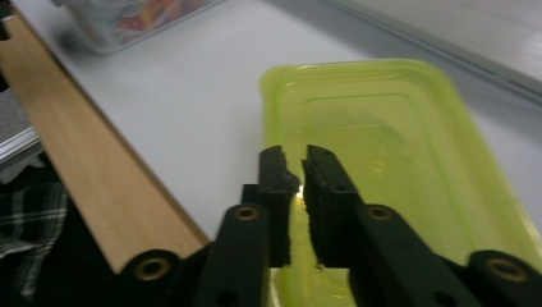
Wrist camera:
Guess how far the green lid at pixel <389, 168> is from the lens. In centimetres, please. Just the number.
17.9
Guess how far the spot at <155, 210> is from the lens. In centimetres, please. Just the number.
20.4
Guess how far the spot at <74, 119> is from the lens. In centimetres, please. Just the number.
25.8
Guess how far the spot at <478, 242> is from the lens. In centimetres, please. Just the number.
14.9
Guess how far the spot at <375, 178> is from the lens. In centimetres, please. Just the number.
18.1
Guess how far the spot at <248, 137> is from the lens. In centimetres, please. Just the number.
21.5
